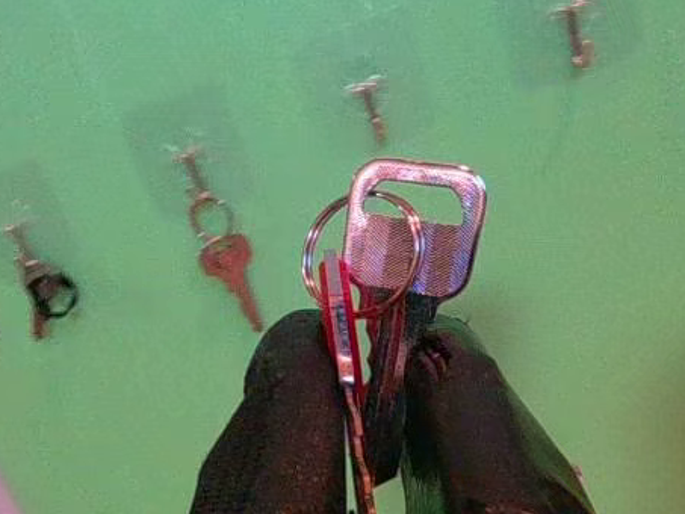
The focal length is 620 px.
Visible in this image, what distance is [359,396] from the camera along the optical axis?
8.1cm

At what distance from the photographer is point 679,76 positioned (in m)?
0.262

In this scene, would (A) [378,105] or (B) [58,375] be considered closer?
(A) [378,105]

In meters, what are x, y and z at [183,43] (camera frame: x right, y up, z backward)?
(-0.069, 0.093, -0.271)

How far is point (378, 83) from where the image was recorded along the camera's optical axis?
10.71 inches

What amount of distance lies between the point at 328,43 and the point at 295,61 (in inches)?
0.64

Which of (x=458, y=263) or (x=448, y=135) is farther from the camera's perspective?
(x=448, y=135)

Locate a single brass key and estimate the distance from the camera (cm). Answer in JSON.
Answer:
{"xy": [230, 265], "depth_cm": 29.9}

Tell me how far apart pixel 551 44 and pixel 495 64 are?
23 mm

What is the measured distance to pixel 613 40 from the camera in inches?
10.21

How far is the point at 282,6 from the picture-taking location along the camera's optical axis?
26.5 centimetres

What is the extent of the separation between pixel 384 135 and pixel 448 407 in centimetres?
22.0

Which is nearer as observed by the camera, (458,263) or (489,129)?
(458,263)

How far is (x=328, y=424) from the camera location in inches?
2.76

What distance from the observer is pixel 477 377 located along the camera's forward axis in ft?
0.247

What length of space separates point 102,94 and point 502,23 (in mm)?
178

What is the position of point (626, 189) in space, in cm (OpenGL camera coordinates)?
(12.5, 2.9, -27.7)

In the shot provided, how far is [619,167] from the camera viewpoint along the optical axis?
27.4 cm
